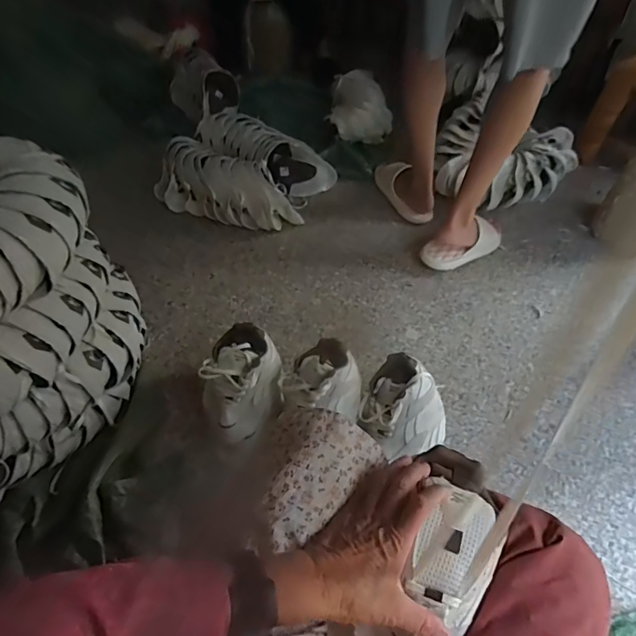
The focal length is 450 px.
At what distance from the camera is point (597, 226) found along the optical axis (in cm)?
137.7

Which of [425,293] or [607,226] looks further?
[607,226]

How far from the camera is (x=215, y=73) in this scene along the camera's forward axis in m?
1.67

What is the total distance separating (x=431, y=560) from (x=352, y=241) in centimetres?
101.9

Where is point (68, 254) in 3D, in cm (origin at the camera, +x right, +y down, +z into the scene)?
(-39.3, -10.1, 71.3)

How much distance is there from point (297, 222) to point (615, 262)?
928mm

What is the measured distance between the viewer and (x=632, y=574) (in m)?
0.82

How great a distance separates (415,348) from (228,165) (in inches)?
29.41

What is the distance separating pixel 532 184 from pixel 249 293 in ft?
2.97

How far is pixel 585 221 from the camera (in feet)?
4.78

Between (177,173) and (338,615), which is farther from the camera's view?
(177,173)

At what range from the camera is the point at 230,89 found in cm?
174.8

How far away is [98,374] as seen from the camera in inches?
32.57

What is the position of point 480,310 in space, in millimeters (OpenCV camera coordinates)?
(425, -20, 1184)

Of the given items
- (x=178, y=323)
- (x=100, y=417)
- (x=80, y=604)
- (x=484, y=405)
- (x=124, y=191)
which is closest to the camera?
(x=80, y=604)

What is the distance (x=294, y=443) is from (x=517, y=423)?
69.6cm

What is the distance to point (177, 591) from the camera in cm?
32.2

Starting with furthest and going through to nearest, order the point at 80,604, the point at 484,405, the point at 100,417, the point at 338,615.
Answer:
the point at 484,405 → the point at 100,417 → the point at 338,615 → the point at 80,604

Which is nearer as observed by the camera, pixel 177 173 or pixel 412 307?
pixel 412 307

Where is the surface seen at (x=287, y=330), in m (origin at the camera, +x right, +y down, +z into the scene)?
(-0.075, 0.031, 1.132)

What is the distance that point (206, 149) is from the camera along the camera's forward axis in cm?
140.6

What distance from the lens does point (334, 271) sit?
4.060 feet

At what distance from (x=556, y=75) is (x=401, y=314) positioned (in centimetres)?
113.6
